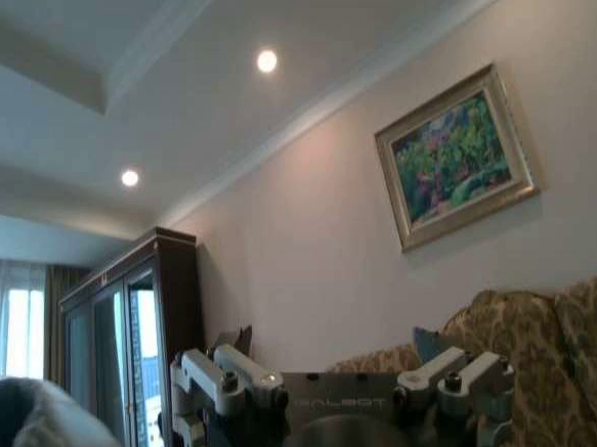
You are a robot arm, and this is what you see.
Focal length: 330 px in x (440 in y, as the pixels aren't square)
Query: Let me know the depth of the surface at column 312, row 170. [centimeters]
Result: 257.6 cm
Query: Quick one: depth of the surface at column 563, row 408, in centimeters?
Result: 131.4 cm
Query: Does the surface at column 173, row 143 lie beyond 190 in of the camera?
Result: no
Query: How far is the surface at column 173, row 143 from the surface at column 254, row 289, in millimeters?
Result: 1121 mm
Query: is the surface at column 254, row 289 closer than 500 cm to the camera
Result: yes
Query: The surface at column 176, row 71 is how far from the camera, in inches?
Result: 87.6 in
